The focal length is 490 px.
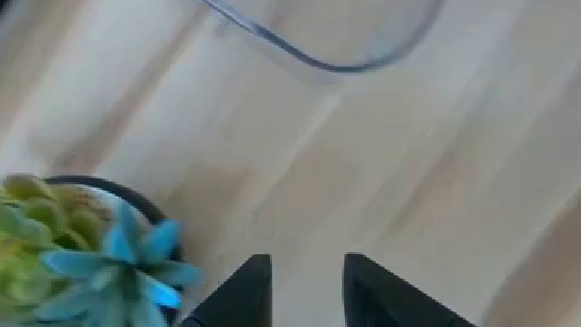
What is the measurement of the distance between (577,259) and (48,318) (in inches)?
10.56

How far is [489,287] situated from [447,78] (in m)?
0.119

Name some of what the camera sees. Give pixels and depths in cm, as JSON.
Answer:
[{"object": "potted plant", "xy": [64, 272], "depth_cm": 17.9}]

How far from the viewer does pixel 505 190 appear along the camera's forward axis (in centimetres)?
27.2

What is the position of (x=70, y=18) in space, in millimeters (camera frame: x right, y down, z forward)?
(-126, -83, 275)

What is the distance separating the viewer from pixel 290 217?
0.274 meters

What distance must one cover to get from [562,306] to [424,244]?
85mm

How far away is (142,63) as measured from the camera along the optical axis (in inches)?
10.82

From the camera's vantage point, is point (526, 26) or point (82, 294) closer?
point (82, 294)

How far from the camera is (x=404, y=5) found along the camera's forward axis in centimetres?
27.2

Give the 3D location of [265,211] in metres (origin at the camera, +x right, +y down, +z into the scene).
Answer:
(-0.015, 0.027, 0.274)

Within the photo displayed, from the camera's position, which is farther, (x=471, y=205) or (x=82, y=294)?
(x=471, y=205)

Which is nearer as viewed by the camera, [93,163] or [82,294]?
[82,294]

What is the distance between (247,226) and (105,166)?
89 millimetres

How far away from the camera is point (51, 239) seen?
19.6cm

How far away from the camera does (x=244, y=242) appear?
275mm

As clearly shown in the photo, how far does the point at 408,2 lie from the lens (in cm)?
27.2

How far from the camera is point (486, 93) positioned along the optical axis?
27.2 centimetres
